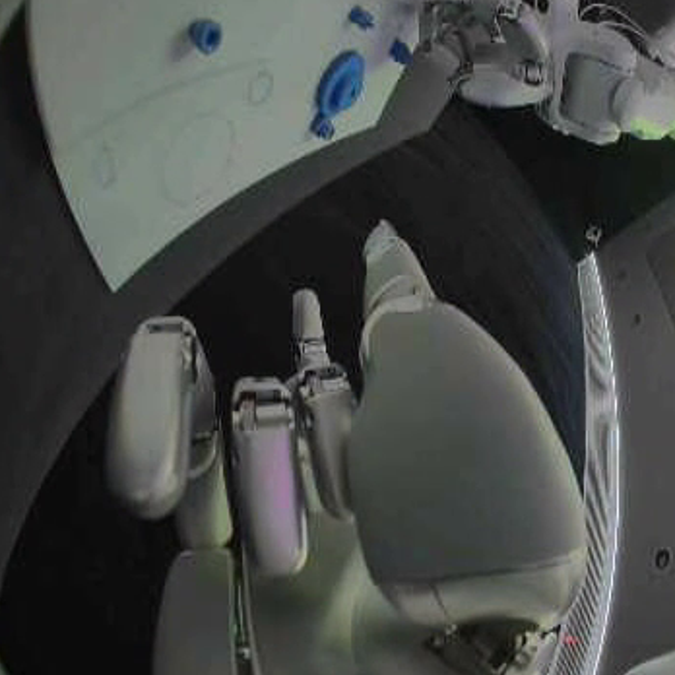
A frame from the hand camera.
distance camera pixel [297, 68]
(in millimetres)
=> 175 mm.
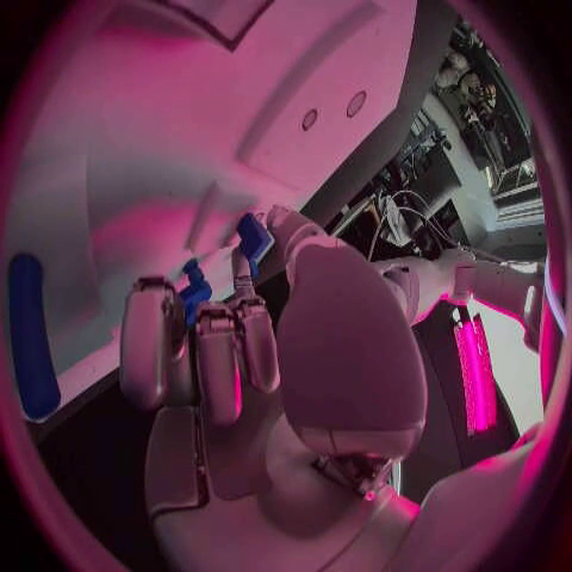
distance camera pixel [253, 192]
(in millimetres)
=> 114 mm.
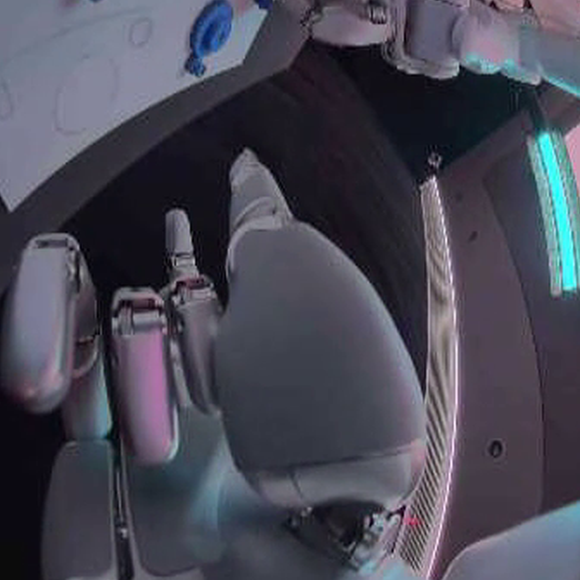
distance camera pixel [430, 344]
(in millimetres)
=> 1575 mm.
